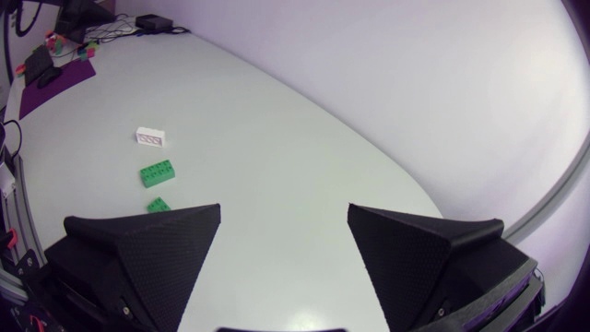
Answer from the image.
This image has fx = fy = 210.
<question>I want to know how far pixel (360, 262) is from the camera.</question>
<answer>14.6 in</answer>
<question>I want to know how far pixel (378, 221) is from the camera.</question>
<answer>3.2 in</answer>
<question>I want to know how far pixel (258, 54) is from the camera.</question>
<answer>29.5 in</answer>
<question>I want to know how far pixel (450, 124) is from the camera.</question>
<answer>20.4 in</answer>
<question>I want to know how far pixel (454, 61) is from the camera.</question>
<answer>16.6 in</answer>
